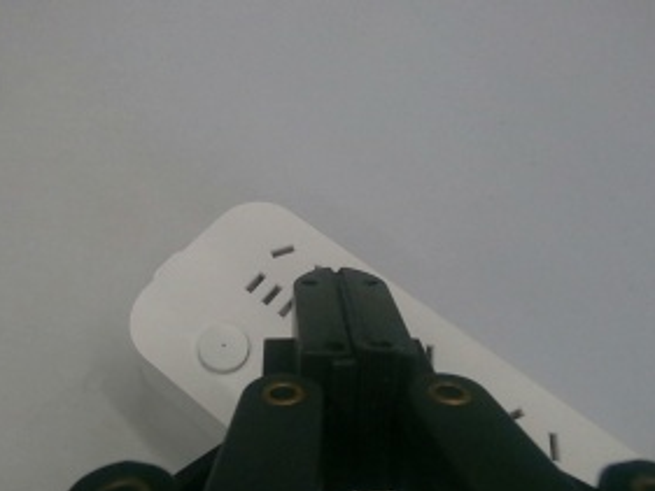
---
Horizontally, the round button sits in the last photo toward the left.
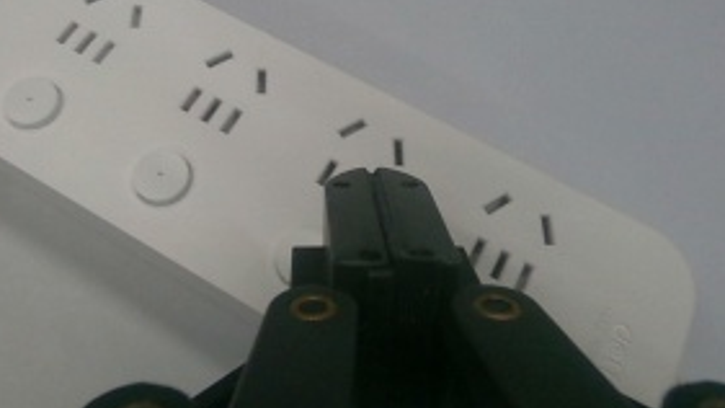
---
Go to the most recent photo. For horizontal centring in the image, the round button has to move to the right.
